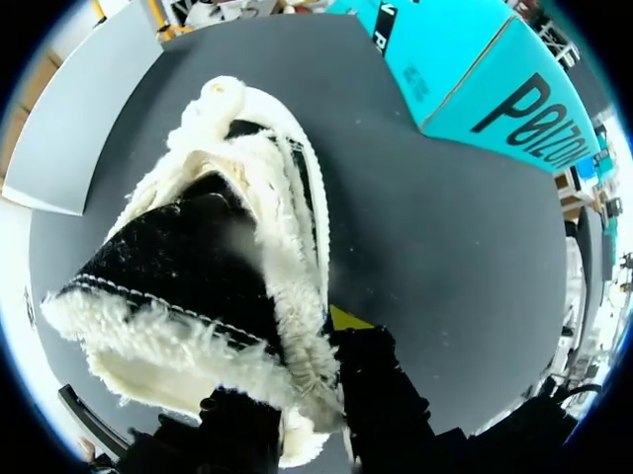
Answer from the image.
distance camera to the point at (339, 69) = 0.172m
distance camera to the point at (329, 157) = 0.154m
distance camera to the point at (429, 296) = 0.143m
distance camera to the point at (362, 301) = 0.139m
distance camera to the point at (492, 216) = 0.159m
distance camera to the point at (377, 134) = 0.161m
